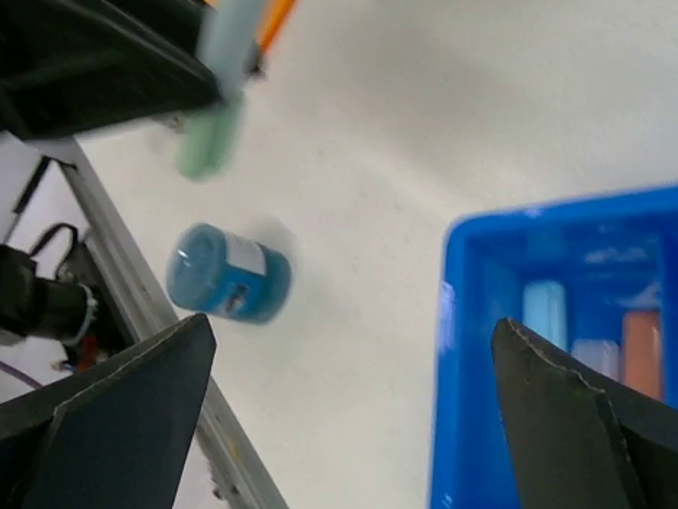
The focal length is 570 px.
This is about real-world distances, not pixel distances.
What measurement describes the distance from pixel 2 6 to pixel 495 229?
0.686ft

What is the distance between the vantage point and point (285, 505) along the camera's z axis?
0.40 meters

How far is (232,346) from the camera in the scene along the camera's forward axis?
0.49m

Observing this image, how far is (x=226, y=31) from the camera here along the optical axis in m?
0.19

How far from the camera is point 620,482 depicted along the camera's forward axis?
0.229 ft

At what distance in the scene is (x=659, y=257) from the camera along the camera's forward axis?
0.23 meters

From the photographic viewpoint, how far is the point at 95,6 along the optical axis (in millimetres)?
197

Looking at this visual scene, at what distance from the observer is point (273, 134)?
53.1 centimetres

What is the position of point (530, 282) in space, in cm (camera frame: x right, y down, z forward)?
(10.4, 1.5, 30.6)

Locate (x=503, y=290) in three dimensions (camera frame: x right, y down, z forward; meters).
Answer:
(0.084, 0.019, 0.285)

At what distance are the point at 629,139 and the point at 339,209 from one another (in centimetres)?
21.5

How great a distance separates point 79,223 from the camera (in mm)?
731

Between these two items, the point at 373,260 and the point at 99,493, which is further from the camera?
the point at 373,260

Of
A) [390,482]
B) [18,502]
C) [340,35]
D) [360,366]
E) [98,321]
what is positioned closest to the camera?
[18,502]

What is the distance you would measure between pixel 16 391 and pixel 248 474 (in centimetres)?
42.9

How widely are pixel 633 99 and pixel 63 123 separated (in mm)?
293

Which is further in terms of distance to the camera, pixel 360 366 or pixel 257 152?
pixel 257 152

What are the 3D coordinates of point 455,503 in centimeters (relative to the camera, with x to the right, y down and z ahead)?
(4.9, 10.5, 23.5)

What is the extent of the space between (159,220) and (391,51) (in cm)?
30.9

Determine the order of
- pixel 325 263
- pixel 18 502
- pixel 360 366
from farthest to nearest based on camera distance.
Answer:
1. pixel 325 263
2. pixel 360 366
3. pixel 18 502

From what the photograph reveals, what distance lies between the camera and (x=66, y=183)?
79.0cm

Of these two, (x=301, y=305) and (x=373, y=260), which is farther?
(x=301, y=305)
